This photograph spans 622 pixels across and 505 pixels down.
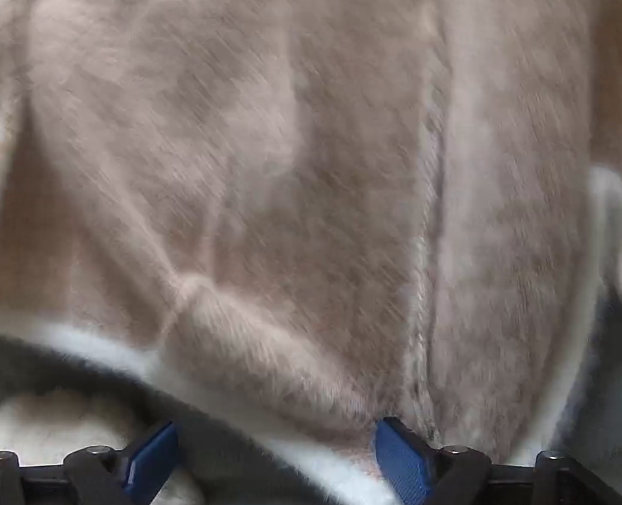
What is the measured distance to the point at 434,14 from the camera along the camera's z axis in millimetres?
136

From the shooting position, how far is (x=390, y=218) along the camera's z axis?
0.431 ft

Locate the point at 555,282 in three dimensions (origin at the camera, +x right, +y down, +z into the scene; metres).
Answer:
(0.074, 0.006, 0.120)

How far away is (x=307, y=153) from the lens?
134 mm

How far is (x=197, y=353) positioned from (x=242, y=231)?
0.04 meters

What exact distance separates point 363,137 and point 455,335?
0.214 feet

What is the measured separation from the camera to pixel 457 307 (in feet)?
0.41

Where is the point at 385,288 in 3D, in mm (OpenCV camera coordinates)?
(22, 10, 130)

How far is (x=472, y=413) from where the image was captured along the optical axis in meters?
0.12

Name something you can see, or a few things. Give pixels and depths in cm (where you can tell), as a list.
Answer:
- cream fuzzy garment (55, 437)
- cardigan (258, 163): 13.5 cm

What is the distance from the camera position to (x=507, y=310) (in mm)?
122

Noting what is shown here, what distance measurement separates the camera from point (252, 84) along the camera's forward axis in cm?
14.0

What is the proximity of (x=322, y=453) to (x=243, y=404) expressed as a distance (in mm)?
29

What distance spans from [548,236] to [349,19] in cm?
9.5

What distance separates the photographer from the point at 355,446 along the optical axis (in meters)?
0.12
